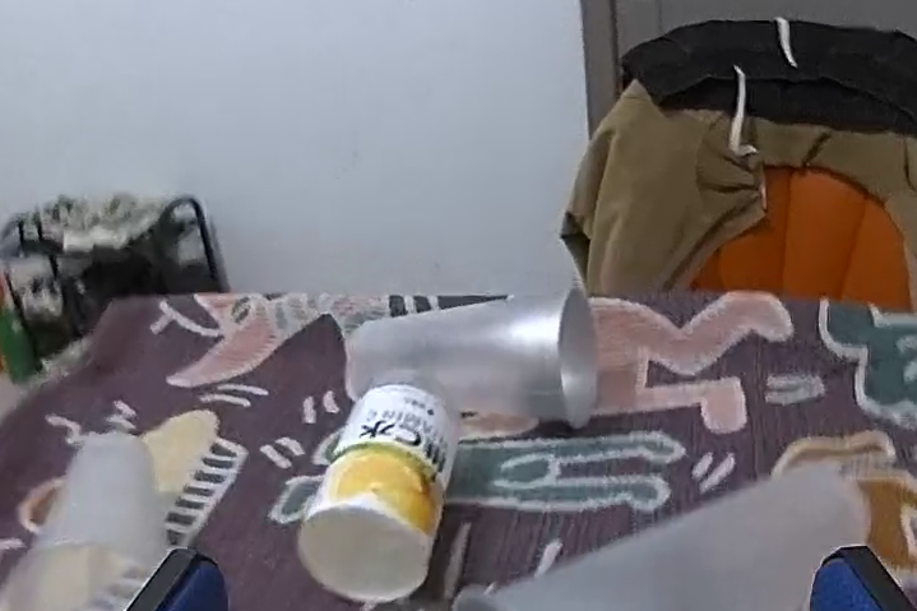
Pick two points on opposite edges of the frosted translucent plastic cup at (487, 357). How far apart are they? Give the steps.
Physical size ≈ 16.4 cm
Opposite edges: (347, 357), (596, 357)
Size in pixels = 596 - 347 = 249 px
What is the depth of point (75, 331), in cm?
199.7
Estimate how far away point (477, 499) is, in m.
0.434
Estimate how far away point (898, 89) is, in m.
0.909
